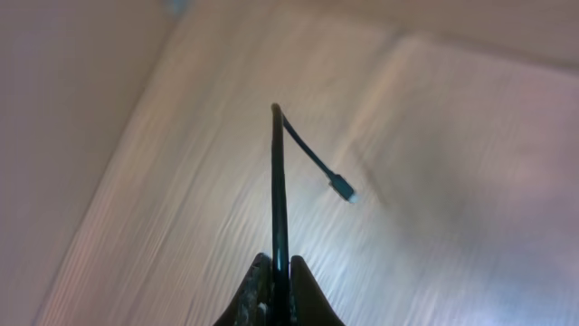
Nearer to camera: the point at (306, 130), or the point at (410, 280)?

the point at (410, 280)

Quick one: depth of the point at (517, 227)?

about 36.6 centimeters

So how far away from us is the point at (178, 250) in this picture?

about 46.9 centimeters

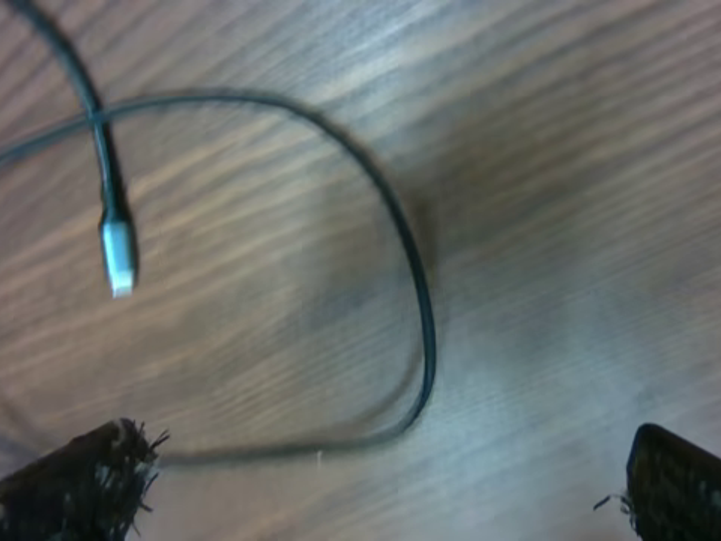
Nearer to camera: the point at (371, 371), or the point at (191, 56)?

the point at (191, 56)

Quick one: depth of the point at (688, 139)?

about 15.4 centimeters

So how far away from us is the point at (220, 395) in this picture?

about 22.1 centimeters

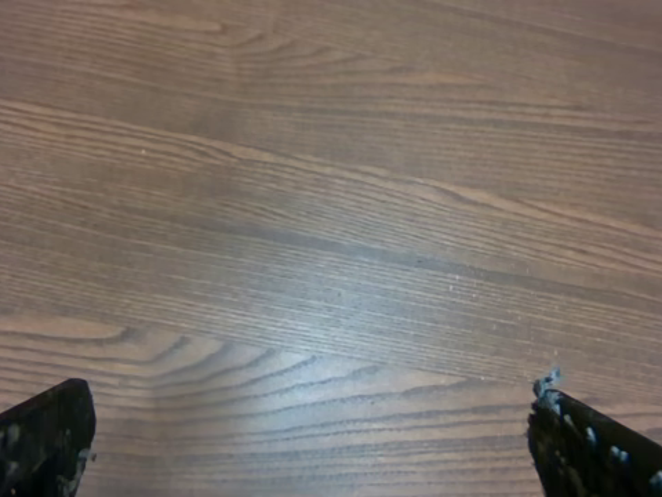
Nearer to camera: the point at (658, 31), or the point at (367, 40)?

the point at (367, 40)

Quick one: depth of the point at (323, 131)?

about 39.0 centimeters

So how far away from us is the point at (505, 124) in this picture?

about 43.0 centimeters

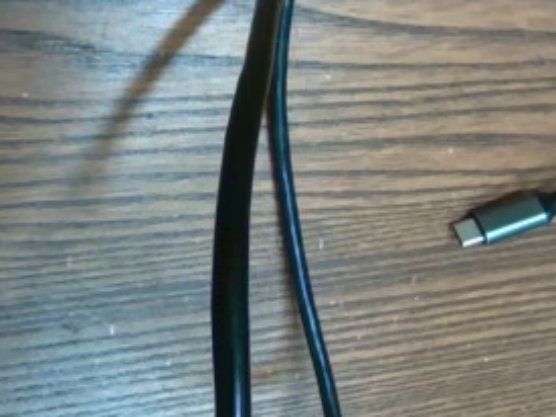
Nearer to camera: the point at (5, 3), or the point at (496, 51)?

the point at (5, 3)

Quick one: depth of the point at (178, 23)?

about 16.7 centimeters

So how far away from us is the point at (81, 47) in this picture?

about 16.0 centimeters

